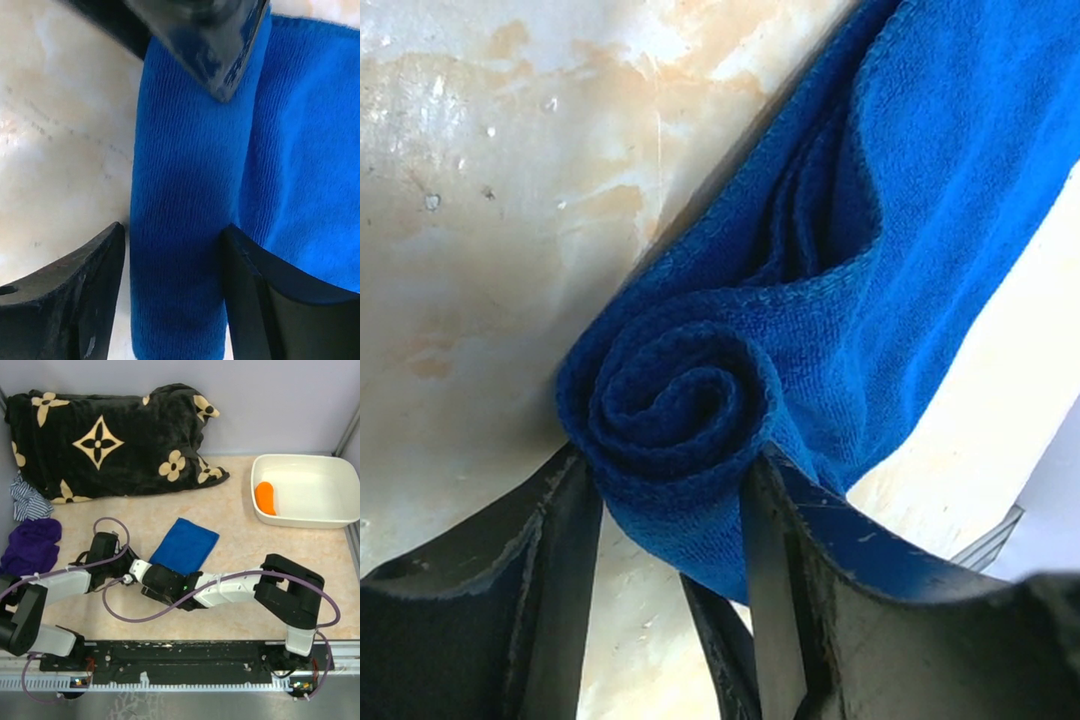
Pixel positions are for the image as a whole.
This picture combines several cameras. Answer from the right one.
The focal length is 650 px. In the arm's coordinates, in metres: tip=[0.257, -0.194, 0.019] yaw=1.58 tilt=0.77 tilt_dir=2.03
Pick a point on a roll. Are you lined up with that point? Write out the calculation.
Roll: pixel (681, 407)
Where the gripper would land if lowered straight down: (666, 443)
Error right in the picture ~ -0.004 m
Error up in the picture ~ 0.016 m
Picture right, in the arm's axes = (cos(yaw), sin(yaw)) = (cos(1.58), sin(1.58)) = (-0.009, 1.000)
Picture up, in the arm's axes = (-sin(yaw), cos(yaw)) = (-1.000, -0.009)
Move = error right * picture right + error up * picture up = -0.004 * (-0.009, 1.000) + 0.016 * (-1.000, -0.009) = (-0.016, -0.004) m
Goal = tip + move = (0.257, -0.194) + (-0.016, -0.004) = (0.241, -0.198) m
Length of the move = sqrt((-0.016)**2 + (-0.004)**2) = 0.016 m
Lined up (within 0.02 m)? 0.016 < 0.02, so yes
